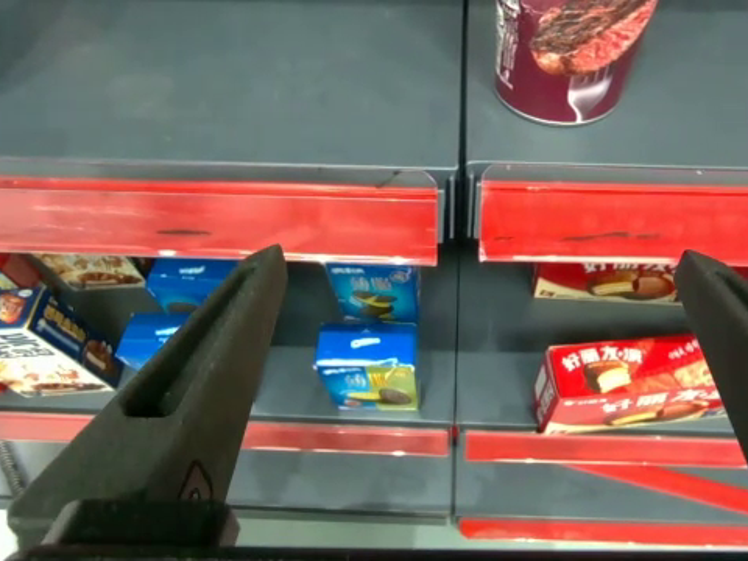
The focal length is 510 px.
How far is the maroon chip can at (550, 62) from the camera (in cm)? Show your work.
Real span ≈ 6.2 cm
Edges: (496, 62), (630, 62)
Span in the image = 630 − 496 = 134 px
Depth = focal length × real span ÷ span in the image = 510 × 6.2 ÷ 134 = 23.6 cm
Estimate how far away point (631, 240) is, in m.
0.249
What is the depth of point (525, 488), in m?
0.857
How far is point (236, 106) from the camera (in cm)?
26.8
